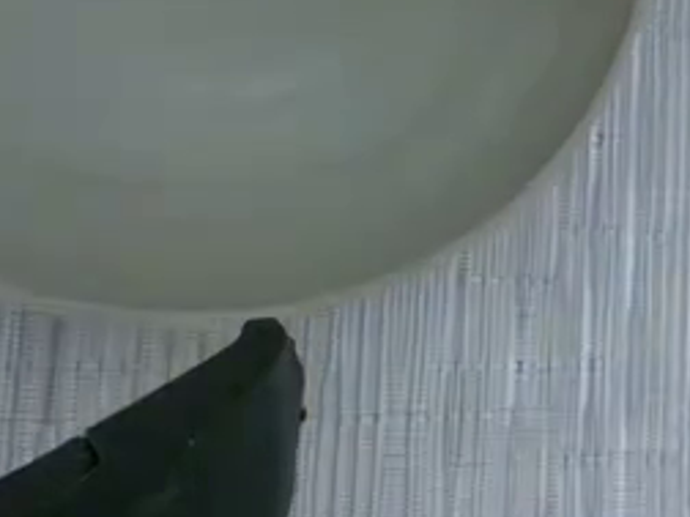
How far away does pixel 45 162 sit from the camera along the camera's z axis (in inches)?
6.54

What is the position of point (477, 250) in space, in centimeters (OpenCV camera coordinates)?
(3.1, -0.2, 20.0)

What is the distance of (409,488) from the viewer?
193mm

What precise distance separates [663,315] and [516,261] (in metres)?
0.045

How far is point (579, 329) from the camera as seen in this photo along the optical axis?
0.208 metres

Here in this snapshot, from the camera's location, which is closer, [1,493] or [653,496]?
[1,493]

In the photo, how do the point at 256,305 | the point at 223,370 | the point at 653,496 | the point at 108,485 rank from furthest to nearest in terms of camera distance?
the point at 653,496, the point at 256,305, the point at 223,370, the point at 108,485

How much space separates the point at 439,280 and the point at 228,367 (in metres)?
0.106

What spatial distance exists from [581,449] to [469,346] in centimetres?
3.9

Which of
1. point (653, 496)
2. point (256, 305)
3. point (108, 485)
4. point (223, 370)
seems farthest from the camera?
point (653, 496)

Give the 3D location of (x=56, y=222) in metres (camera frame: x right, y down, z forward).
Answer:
(-0.049, -0.006, 0.162)

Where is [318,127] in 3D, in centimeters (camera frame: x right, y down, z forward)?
(-0.5, -2.7, 18.2)

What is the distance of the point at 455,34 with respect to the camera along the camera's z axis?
7.57 inches

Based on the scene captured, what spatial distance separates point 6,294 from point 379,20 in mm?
91

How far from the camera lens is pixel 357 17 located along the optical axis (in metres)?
0.186

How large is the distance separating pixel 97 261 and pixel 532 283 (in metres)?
0.097

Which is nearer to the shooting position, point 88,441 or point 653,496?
point 88,441

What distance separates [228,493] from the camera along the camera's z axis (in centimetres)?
8.5

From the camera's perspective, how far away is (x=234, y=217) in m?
0.174

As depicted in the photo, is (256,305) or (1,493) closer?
(1,493)

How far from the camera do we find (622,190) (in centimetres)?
21.3

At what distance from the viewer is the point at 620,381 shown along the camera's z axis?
0.694 ft
